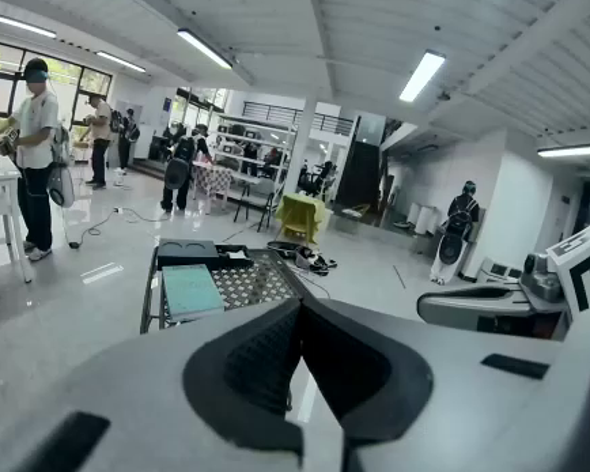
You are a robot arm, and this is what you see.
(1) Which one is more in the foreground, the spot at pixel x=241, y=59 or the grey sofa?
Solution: No grey sofa in view, so I can't say.
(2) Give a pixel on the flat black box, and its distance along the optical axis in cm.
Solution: x=197, y=252, 81cm
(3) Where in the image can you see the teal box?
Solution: x=189, y=289
